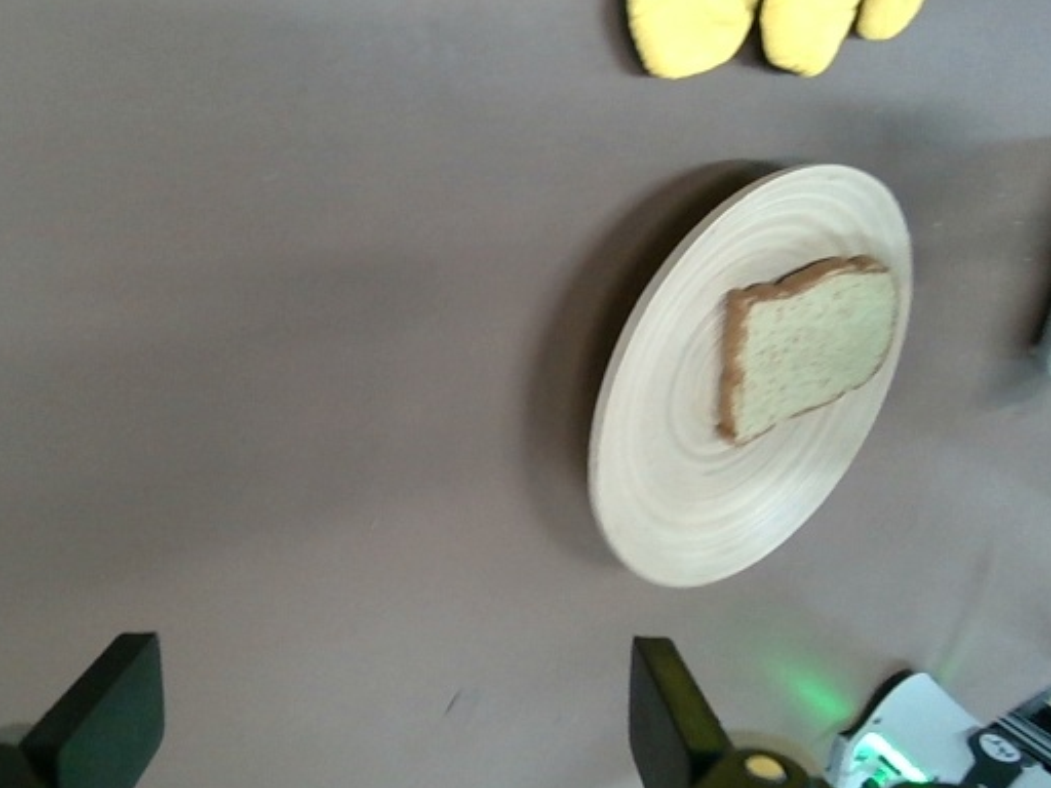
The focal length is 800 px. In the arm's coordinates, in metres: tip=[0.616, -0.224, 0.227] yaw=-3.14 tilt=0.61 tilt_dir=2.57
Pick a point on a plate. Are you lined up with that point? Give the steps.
Plate: pixel (686, 477)
Spot straight below the gripper: (151, 348)
Offset right in the picture ≈ 0.332 m
Offset up in the picture ≈ -0.160 m
Picture right, in the arm's axes = (cos(yaw), sin(yaw)) = (cos(-3.14), sin(-3.14)) = (-1.000, -0.002)
Picture up, in the arm's axes = (-sin(yaw), cos(yaw)) = (0.002, -1.000)
Move = offset right × picture right + offset up × picture up = 0.332 × (-1.000, -0.002) + (-0.160) × (0.002, -1.000) = (-0.332, 0.159) m
Target = tip + move = (0.616, -0.224) + (-0.332, 0.159) = (0.284, -0.065) m
Distance to move = √((-0.332)² + 0.159²) = 0.368 m
Lined up (within 0.02 m)? 0.368 ≥ 0.02, so no
